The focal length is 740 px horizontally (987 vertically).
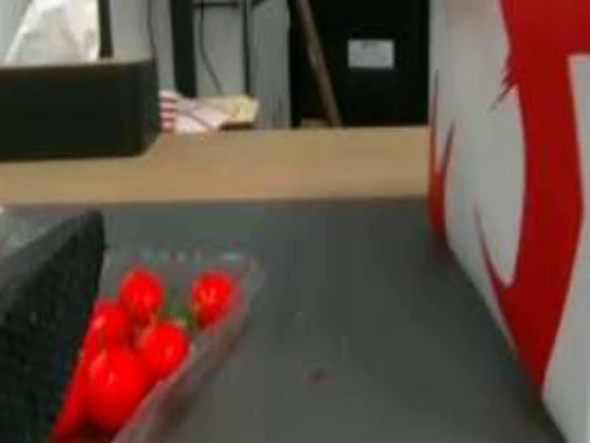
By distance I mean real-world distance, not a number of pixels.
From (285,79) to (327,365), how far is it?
246.7cm

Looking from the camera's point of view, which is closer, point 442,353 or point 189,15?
point 442,353

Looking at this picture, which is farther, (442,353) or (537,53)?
(442,353)

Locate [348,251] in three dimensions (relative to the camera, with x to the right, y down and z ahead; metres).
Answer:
(0.041, 0.017, 0.539)

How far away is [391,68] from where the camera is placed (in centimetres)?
289.4

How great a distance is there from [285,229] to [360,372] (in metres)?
0.21

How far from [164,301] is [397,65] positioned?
8.351 ft

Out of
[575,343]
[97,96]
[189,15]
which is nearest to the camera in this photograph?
[575,343]

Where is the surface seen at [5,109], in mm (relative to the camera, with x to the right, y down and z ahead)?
(-309, -91, 804)

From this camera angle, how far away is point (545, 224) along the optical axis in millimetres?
327

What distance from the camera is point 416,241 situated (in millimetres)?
548

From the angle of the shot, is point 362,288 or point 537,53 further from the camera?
point 362,288

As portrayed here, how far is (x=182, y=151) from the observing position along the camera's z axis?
0.82 metres

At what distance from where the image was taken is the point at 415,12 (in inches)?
111.02

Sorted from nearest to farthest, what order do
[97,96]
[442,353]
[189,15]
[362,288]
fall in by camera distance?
[442,353] < [362,288] < [97,96] < [189,15]

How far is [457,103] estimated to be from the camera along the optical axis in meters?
0.44

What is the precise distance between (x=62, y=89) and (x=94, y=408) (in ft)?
1.66

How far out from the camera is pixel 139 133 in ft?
2.68

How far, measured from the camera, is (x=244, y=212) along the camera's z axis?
2.082ft

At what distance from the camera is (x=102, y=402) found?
34.6 cm

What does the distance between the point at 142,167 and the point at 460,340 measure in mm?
452

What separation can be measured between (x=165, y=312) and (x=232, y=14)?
1555mm

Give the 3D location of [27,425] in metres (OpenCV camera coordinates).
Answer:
(-0.035, 0.020, 0.100)
